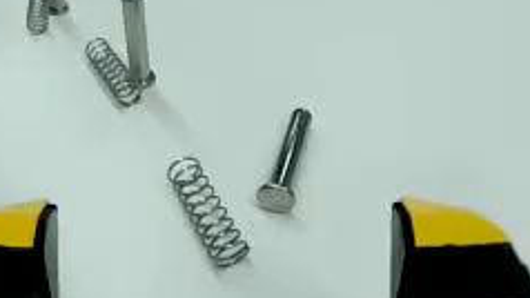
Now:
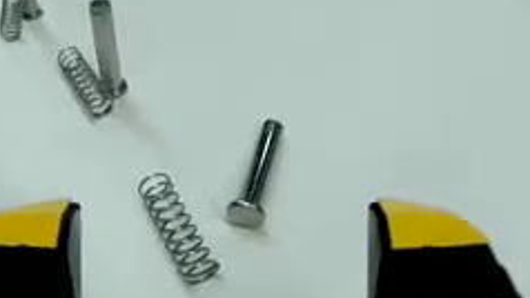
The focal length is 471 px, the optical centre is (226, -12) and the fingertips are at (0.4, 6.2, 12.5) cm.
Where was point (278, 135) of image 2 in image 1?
[307, 123]
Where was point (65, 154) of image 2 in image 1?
[91, 142]
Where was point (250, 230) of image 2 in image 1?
[279, 214]
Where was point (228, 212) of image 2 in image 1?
[258, 196]
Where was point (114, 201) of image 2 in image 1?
[141, 186]
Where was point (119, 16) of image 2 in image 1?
[148, 7]
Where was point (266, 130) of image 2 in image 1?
[294, 118]
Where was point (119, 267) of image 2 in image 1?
[143, 250]
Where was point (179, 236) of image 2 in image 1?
[208, 219]
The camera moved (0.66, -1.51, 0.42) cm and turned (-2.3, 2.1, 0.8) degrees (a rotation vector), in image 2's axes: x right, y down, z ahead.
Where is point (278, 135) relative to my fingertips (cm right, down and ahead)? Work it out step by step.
Match in image 1: (307, 123)
Lens distortion: small
Corrected for the turn = (307, 123) rotated by (2.3, -2.1, -0.8) degrees = (290, 101)
Shift in y = 101 - 135 = -34 px
Pixels from centre = 101 - (-12) = 113 px
Depth = (focal length * move down - pixels from centre * move ahead) / shift = (471 * (-1.51) - 113 * 0.42) / (-34) = (-711.21 - 47.46) / (-34) = -758.67 / (-34) = 22.3 cm
Right of the camera: about 2.6 cm
Down from the camera: about 7.3 cm
Offset = (right, down, depth) - fingertips = (2.6, 7.3, 22.3) - (0.4, 6.2, 12.5) = (2.2, 1.1, 9.8) cm
Would closing now pinch that exact spot? no
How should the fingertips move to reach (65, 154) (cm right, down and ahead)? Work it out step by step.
Match in image 1: (91, 142)
Lens distortion: too large to triangulate
Depth: about 21.5 cm
Right of the camera: about -8.0 cm
Down from the camera: about 8.3 cm
Offset = (right, down, depth) - fingertips = (-8.0, 8.3, 21.5) - (0.4, 6.2, 12.5) = (-8.4, 2.1, 9.0) cm
Would closing now pinch that exact spot? no
